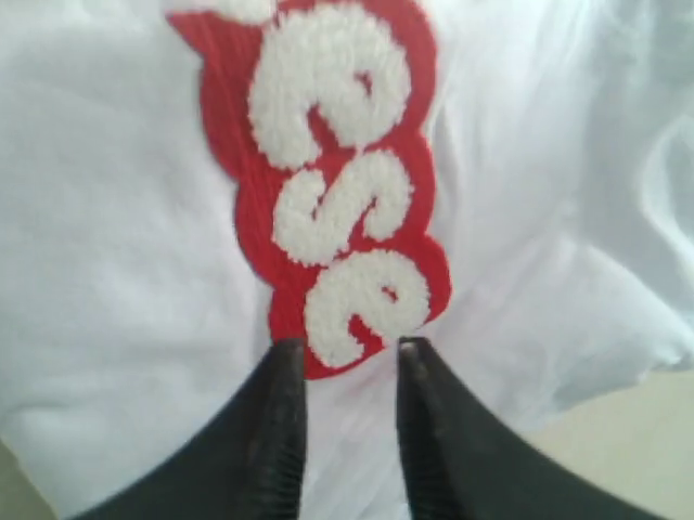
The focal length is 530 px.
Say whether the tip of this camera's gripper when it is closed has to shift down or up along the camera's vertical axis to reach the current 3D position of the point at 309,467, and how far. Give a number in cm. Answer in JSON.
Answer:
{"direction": "down", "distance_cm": 5.7}

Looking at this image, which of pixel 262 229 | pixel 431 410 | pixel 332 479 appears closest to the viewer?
pixel 431 410

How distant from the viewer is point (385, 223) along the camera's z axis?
0.173 m

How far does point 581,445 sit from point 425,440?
0.258 metres

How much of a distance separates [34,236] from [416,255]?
0.115 meters

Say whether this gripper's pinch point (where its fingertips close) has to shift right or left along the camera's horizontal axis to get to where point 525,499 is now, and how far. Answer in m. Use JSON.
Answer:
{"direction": "right", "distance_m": 0.019}

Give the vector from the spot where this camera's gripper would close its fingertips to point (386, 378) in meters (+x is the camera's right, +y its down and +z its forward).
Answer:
(0.015, 0.024, 0.089)

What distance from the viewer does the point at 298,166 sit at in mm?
147

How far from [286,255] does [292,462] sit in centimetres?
7.3

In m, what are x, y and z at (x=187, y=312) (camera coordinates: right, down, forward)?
(-0.043, 0.021, 0.148)

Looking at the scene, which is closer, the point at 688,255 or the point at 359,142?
the point at 359,142

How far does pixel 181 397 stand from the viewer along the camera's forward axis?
0.508 feet

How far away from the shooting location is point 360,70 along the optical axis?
5.48 inches

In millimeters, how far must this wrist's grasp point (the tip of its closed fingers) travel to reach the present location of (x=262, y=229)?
52

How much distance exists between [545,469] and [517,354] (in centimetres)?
14.2

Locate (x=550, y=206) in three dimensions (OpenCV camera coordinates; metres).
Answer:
(0.091, -0.013, 0.237)

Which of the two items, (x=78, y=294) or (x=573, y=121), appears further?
(x=573, y=121)

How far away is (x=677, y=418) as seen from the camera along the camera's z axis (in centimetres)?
35.1

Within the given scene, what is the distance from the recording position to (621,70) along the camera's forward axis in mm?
240

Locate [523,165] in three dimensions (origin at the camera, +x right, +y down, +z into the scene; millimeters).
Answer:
(73, -29, 220)

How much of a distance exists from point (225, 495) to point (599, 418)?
298mm

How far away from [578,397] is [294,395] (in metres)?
0.156

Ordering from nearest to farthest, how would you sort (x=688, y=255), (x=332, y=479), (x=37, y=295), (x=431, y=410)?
(x=431, y=410)
(x=37, y=295)
(x=332, y=479)
(x=688, y=255)

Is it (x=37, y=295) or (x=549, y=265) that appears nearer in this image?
(x=37, y=295)

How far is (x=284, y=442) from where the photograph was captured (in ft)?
0.286

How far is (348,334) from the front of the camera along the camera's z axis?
18.2 cm

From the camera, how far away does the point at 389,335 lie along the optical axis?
0.622 ft
